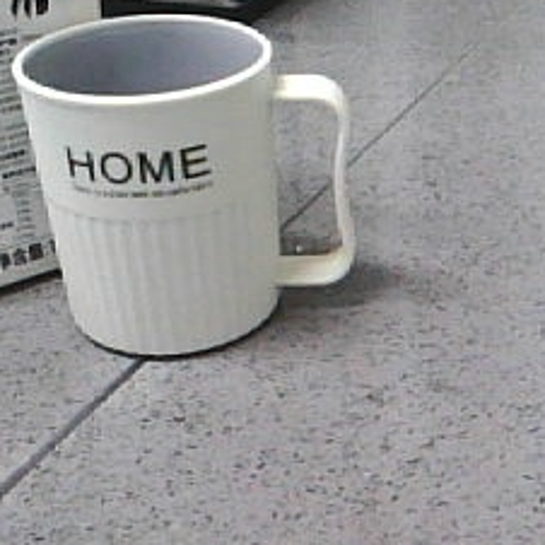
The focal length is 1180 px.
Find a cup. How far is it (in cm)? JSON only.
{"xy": [153, 184], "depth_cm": 37.1}
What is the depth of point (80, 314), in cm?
41.5
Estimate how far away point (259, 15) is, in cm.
72.1
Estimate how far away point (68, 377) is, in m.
0.401
